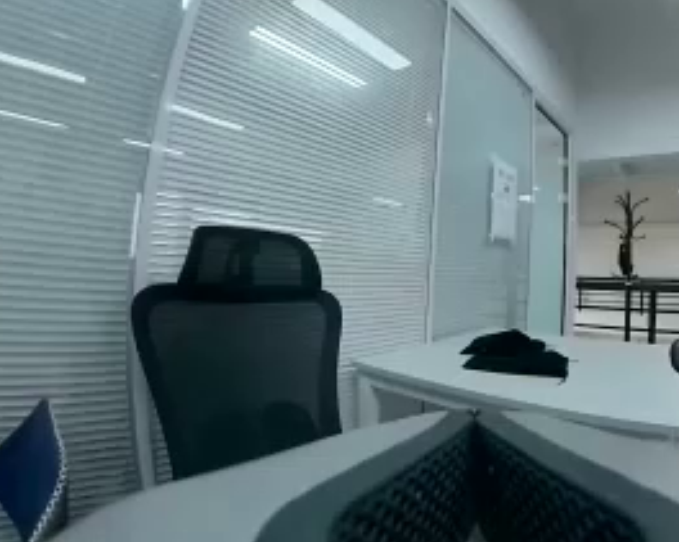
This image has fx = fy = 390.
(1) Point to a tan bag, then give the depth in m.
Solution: can't see any tan bag
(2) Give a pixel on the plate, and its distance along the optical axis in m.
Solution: not in this picture
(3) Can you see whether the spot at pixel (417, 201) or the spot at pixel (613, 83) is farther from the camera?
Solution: spot at pixel (613, 83)
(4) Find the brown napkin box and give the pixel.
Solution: not in frame
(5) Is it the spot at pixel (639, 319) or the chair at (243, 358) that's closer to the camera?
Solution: chair at (243, 358)
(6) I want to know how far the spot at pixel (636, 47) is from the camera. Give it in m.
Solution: 2.35
